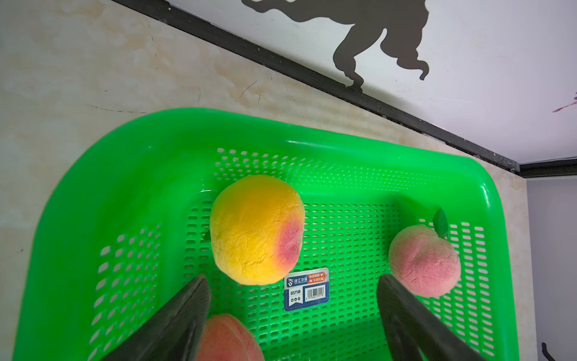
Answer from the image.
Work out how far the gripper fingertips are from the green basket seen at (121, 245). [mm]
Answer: 93 mm
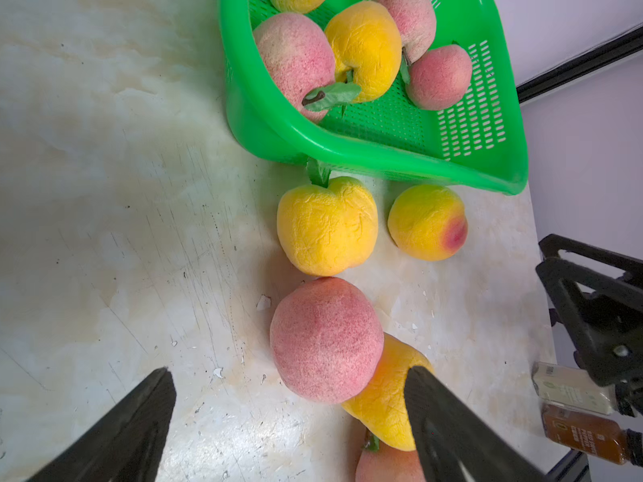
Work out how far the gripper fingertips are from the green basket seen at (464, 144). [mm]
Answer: 388 mm
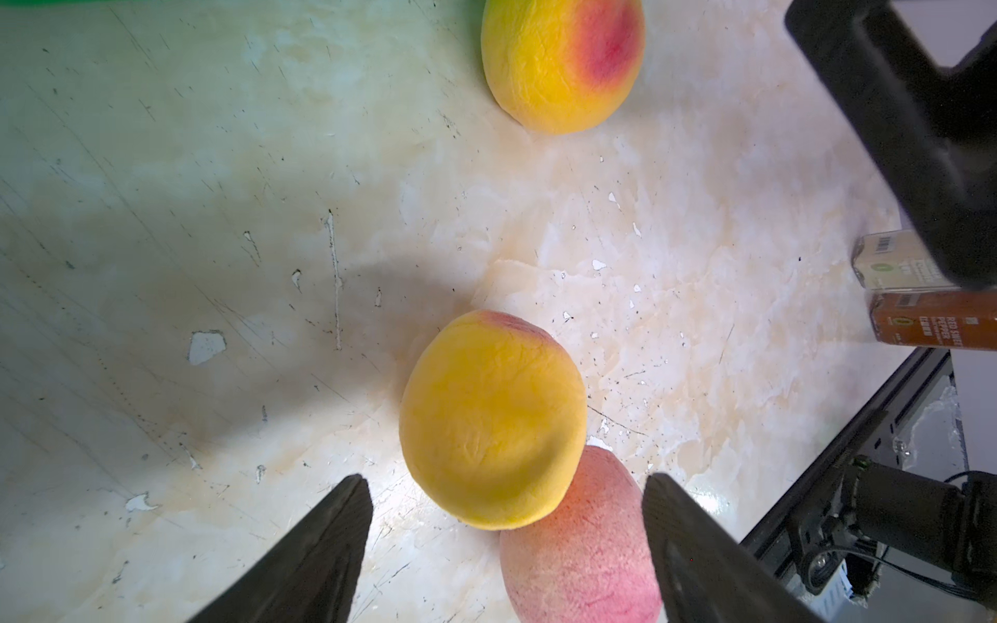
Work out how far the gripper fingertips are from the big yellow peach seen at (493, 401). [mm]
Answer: 26 mm
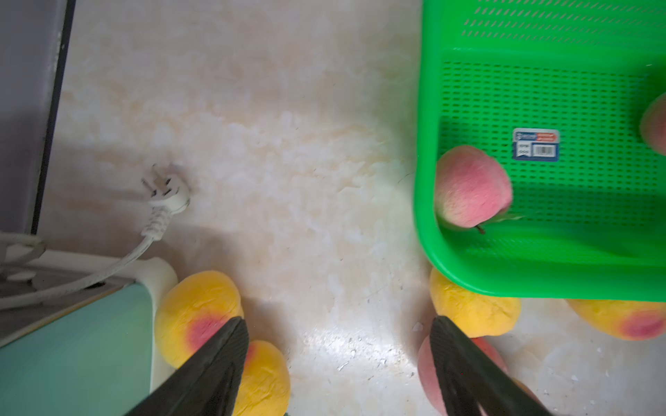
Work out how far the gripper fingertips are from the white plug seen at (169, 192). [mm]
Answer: 222 mm
